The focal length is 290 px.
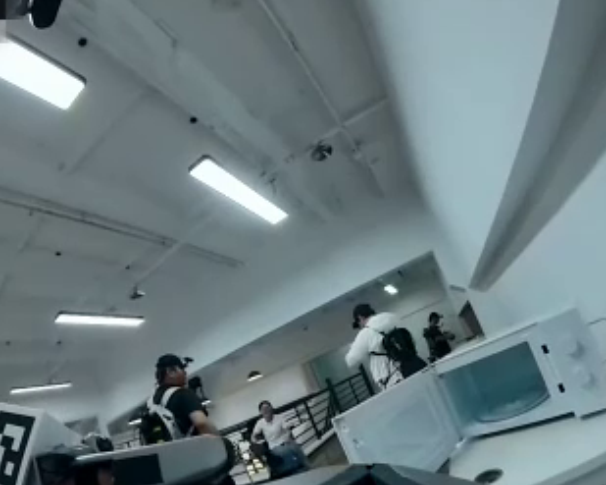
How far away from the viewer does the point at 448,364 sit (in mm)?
660

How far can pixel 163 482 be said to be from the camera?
0.14 meters

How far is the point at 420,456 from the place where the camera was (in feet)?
1.71

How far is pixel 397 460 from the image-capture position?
0.49 metres

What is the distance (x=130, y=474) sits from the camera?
5.51 inches
